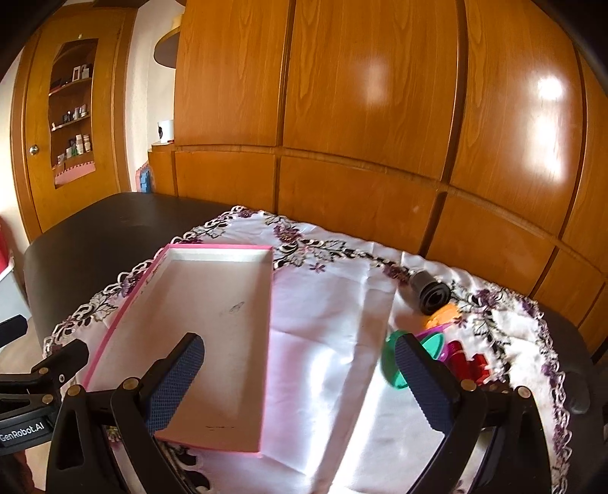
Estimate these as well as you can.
I'd like to know which is nearer the camera: pixel [390, 171] or pixel [423, 298].
=> pixel [423, 298]
Depth of pixel [401, 250] from the viewer?
=> 476 mm
Is the separation between pixel [293, 224] and the camera under 1000 mm?
=> yes
distance from camera to pixel [366, 201]?
=> 498 mm
the camera and pixel [141, 223] more than 970 mm apart?
=> no
